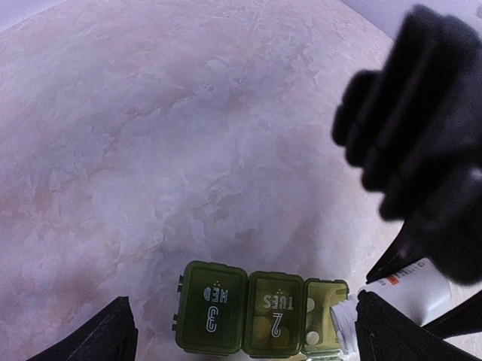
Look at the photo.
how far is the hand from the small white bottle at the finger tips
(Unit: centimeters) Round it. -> approx 8 cm
